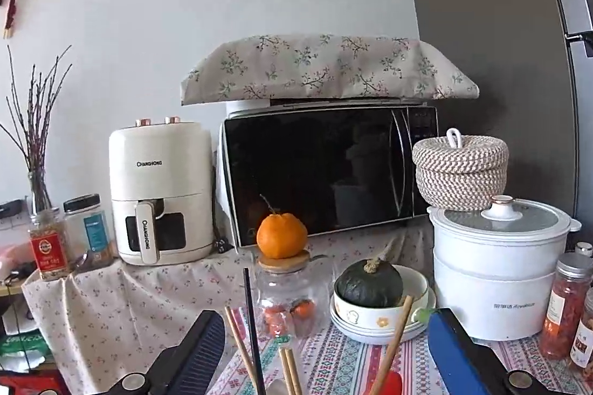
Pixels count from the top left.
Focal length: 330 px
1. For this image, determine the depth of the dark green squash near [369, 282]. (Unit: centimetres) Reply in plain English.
Looking through the camera, the dark green squash near [369, 282] is about 48.3 centimetres away.
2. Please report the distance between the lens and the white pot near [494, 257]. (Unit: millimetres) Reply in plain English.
Looking through the camera, the white pot near [494, 257] is about 396 millimetres away.
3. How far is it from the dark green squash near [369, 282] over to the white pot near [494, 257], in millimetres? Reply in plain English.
Measured point to point, the dark green squash near [369, 282] and the white pot near [494, 257] are 185 millimetres apart.
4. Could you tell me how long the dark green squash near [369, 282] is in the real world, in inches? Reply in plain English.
At its longest, the dark green squash near [369, 282] measures roughly 4.1 inches.
